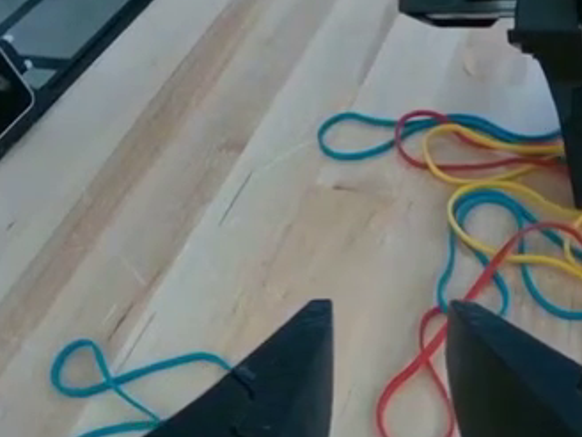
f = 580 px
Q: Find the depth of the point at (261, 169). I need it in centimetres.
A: 30
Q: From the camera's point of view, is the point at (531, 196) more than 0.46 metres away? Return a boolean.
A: false
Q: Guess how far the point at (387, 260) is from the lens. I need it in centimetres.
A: 25
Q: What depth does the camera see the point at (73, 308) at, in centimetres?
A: 26
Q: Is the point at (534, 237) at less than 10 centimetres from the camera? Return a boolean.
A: false
